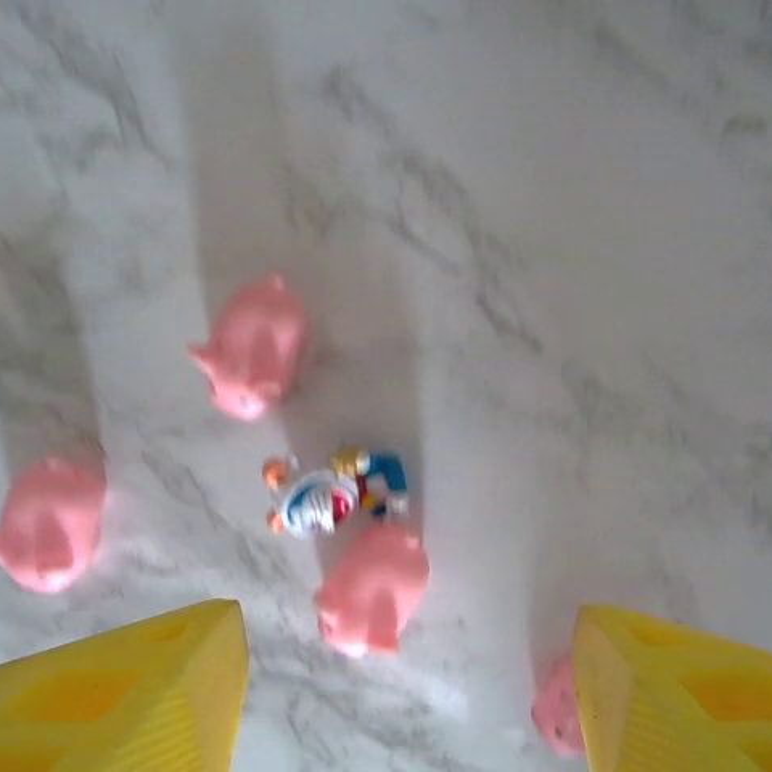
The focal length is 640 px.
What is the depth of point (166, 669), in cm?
6.9
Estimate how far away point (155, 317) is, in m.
0.23
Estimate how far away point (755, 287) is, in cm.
22.2
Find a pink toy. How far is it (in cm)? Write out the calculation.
Position in the image: (44, 542)
Opposite edges: (9, 493), (94, 551)
Size in pixels = √((94 − 9)² + (551 − 493)²) = 103 px
Physical size ≈ 3.4 cm
Distance = focal length × physical size / size in pixels = 640 × 3.4 / 103 = 21.1 cm
